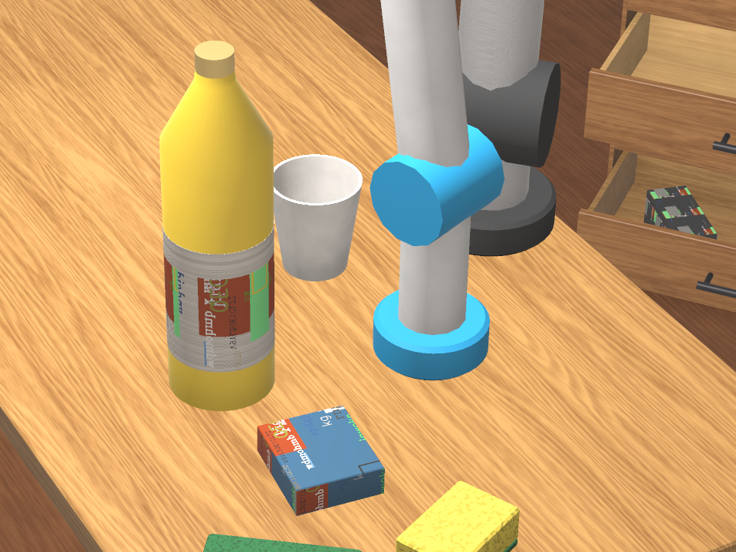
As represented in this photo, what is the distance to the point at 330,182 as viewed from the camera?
203.7cm

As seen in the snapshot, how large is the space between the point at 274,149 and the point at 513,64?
313mm

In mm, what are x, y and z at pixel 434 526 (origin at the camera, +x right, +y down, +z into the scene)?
(49, 186, 1705)

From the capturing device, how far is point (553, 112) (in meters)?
2.045

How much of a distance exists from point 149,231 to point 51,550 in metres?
0.735

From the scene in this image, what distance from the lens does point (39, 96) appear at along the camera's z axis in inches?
89.65

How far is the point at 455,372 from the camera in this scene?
1.906 m

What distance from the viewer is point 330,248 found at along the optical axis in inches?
78.81

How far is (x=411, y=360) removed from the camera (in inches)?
74.70

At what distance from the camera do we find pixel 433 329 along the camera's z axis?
1.900 m

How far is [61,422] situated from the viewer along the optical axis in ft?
6.091

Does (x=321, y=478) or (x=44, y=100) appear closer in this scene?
(x=321, y=478)

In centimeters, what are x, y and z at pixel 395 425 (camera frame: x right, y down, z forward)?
(2.3, 12.1, 186.1)

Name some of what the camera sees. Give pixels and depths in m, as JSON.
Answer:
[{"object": "box", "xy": [320, 460], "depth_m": 1.781}, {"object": "bottle", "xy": [218, 239], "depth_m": 1.775}]

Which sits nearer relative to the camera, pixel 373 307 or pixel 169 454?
pixel 169 454

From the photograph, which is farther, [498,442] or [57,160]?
[57,160]

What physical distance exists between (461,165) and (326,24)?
623 millimetres

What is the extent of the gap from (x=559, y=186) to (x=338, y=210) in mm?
1427
